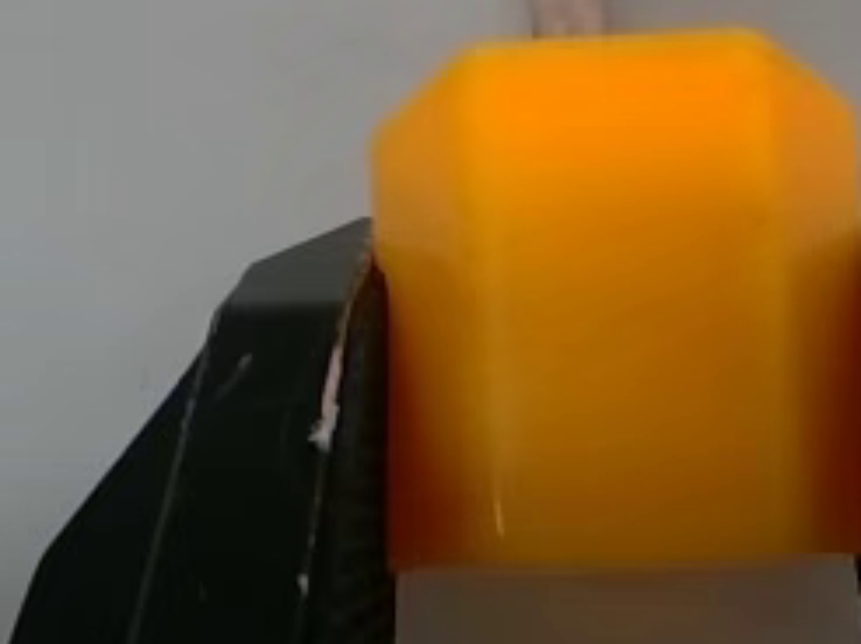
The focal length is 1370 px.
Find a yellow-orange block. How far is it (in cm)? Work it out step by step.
Location: (621, 222)
Opposite edges: (611, 40), (640, 564)
Size in the image = √((640 - 611)² + (564 - 40)²) = 525 px
Real size ≈ 2.9 cm
Distance = focal length × real size / size in the image = 1370 × 2.9 / 525 = 7.6 cm
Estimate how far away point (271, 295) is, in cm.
8.0
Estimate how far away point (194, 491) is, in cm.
6.5
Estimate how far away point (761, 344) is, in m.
0.076
